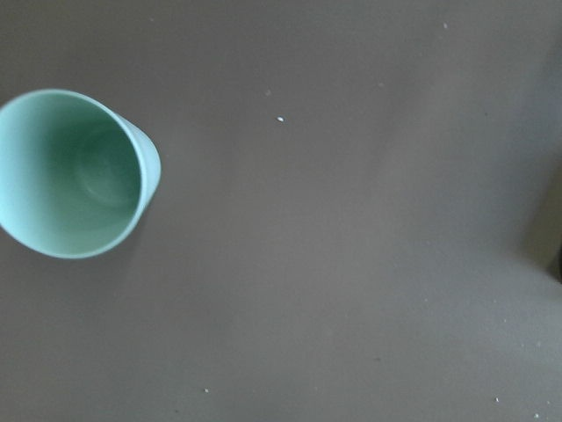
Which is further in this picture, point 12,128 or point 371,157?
point 371,157

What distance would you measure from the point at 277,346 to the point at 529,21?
11.22 inches

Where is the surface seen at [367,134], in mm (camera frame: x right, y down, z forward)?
(58, -51, 277)

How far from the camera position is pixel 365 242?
29.0 centimetres

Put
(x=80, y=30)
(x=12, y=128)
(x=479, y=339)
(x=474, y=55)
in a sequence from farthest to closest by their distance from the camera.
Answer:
(x=479, y=339), (x=474, y=55), (x=80, y=30), (x=12, y=128)

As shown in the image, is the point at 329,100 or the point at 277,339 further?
the point at 277,339

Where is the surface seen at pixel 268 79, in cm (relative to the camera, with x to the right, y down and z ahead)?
(-0.9, -8.5, 26.6)

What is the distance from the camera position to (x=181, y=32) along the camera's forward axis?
0.26 m

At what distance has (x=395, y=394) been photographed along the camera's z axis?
31.3 cm

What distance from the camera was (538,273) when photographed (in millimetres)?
304

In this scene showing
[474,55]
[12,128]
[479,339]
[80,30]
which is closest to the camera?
[12,128]

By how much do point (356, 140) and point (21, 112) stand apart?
0.643 ft

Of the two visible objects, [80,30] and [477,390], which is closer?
[80,30]

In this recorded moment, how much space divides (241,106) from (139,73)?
0.221 ft

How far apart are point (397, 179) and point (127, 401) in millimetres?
253

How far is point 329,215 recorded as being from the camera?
0.28 meters

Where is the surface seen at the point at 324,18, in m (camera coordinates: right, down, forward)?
(0.027, -0.123, 0.262)

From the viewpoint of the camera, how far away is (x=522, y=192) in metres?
0.29

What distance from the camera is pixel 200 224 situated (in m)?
0.28

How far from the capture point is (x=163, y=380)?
297 millimetres

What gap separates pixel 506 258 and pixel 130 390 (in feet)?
0.96

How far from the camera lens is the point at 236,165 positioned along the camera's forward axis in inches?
10.78

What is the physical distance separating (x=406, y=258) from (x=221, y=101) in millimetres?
169
